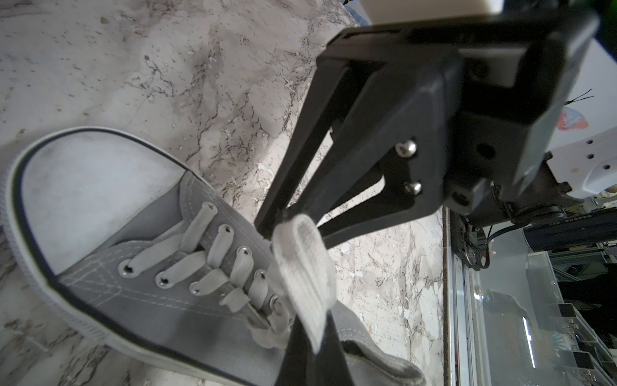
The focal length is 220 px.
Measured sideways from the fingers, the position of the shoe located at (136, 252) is 8 centimetres to the left.
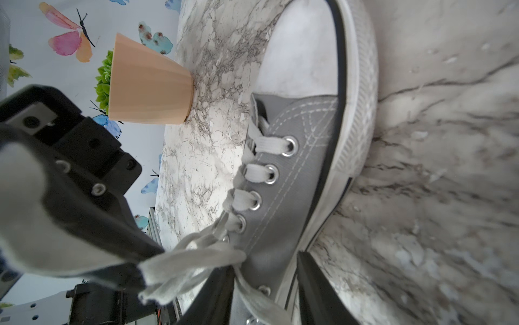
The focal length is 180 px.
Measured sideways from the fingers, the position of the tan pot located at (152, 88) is 18 centimetres to the left.
